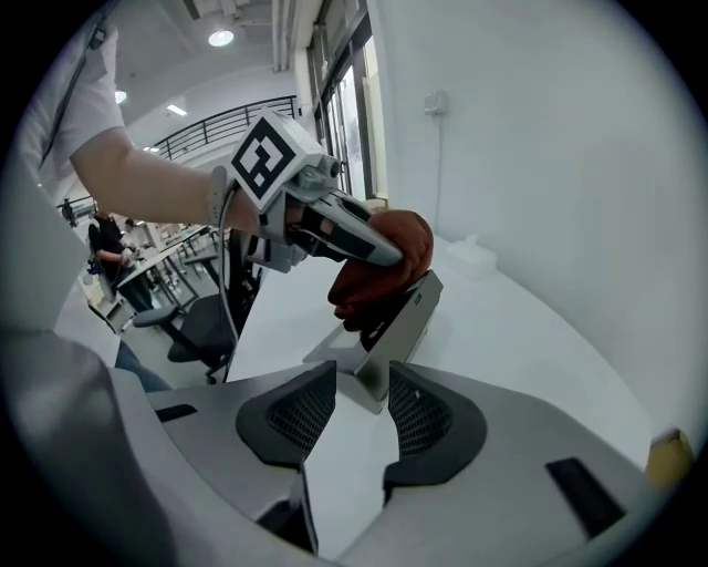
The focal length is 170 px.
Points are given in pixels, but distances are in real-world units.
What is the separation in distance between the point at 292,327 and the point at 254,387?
21.9cm

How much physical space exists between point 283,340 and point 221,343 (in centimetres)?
64.4

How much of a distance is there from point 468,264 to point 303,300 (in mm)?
367

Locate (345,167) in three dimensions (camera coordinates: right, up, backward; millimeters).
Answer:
(-242, 1688, -2221)

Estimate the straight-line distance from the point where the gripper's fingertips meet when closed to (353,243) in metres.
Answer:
0.100

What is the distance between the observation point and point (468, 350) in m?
0.211

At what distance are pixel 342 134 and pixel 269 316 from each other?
8.997ft

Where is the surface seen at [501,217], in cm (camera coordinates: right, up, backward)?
(40.4, 18.2, -38.4)

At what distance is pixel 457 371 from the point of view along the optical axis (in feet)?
0.618

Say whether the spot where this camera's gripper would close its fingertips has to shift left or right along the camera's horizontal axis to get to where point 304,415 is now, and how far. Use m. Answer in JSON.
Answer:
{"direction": "left", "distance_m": 0.023}

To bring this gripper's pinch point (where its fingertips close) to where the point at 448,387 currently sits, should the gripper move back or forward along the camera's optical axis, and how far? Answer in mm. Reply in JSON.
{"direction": "back", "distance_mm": 38}

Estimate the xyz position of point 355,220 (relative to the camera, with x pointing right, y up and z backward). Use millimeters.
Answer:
(-6, 57, -154)

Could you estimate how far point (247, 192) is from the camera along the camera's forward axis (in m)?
0.120

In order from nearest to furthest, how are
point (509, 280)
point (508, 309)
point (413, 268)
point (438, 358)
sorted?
1. point (413, 268)
2. point (438, 358)
3. point (508, 309)
4. point (509, 280)

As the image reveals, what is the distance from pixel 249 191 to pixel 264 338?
224mm

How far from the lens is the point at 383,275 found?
0.597 feet

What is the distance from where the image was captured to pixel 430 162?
553 millimetres

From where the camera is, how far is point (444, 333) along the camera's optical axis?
24.3cm

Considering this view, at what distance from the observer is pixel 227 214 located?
15.5 centimetres

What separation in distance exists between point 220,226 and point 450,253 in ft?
1.474

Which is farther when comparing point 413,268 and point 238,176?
point 413,268

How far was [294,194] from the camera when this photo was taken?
0.121 metres

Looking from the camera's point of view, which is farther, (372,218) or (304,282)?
(304,282)

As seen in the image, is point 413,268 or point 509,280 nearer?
point 413,268

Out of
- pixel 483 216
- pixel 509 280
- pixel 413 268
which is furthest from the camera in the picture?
pixel 483 216

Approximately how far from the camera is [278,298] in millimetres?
335

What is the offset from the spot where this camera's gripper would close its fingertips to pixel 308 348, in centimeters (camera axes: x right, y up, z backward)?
(-7.2, -4.7, -12.4)
